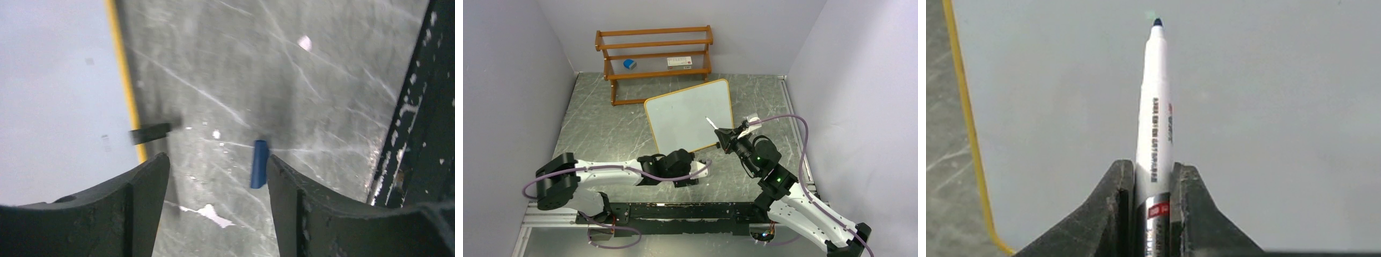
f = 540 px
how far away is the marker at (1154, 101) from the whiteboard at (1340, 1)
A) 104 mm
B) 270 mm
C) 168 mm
C
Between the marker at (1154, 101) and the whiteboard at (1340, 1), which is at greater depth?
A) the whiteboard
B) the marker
A
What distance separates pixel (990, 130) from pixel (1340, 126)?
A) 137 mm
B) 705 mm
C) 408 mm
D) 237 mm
D
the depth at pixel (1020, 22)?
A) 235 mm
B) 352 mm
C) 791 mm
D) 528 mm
B
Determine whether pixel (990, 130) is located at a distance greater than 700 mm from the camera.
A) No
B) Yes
A
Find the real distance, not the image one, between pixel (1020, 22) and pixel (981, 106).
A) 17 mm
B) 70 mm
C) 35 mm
B
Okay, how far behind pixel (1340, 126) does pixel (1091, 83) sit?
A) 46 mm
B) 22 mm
A
